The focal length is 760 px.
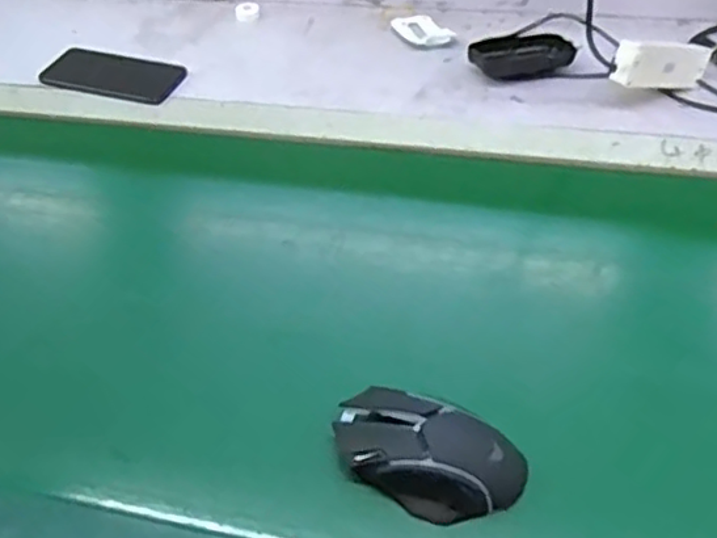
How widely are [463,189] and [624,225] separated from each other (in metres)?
0.163

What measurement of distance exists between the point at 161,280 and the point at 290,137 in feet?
0.817

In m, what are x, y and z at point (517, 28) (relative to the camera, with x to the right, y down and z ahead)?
(0.185, -0.292, 0.918)

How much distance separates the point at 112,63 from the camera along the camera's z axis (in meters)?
0.836

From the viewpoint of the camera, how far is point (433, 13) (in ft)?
3.057

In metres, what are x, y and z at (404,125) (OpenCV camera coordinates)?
(0.042, -0.147, 0.760)

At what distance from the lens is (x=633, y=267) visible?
822 mm

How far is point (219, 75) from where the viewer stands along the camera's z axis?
2.757ft

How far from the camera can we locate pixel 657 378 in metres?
0.855

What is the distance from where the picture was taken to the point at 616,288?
832 millimetres

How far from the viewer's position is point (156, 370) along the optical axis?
893 mm

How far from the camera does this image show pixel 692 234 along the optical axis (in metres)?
0.799

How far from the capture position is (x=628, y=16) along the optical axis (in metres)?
0.906

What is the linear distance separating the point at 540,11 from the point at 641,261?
1.088 ft

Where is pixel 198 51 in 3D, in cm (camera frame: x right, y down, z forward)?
(-19.8, -26.8, 88.7)

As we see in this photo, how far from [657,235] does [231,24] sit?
1.776ft

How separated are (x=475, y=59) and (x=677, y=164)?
22.6 cm
